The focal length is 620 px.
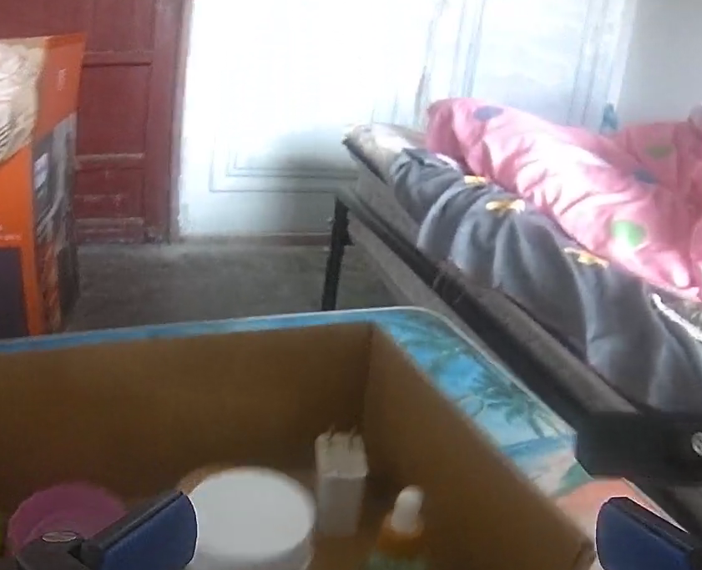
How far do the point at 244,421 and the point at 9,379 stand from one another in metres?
0.143

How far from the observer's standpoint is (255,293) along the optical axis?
5.818 feet

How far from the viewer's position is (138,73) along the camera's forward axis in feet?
5.913

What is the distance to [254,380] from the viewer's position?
1.192 ft

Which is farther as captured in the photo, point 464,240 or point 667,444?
point 464,240

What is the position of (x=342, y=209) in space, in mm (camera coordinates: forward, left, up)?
(1495, 21, 180)

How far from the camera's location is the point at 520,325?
29.46 inches

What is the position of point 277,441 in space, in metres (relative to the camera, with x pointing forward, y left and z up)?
(0.386, 0.047, -0.098)

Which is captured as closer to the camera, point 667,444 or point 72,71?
point 667,444

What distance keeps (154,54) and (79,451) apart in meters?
1.734

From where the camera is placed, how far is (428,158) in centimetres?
106.2

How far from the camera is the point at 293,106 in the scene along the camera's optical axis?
2005 mm

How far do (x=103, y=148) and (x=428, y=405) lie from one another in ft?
5.951

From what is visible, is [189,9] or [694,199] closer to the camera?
[694,199]

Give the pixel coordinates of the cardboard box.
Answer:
(128, 388)

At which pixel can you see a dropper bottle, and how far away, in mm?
[399,567], 259 mm

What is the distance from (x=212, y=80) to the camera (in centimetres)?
188.7

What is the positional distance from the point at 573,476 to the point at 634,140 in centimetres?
97.5

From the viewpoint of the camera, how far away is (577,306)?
0.633m
